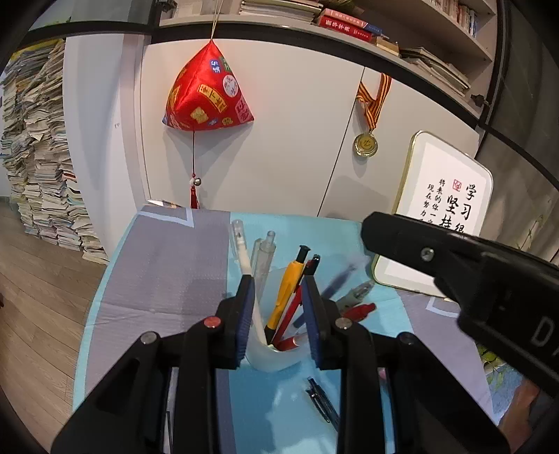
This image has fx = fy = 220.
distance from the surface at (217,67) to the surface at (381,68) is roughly 38.1 centimetres
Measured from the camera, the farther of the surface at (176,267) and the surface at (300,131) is the surface at (300,131).
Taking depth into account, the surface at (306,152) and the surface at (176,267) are 40.6 centimetres apart.
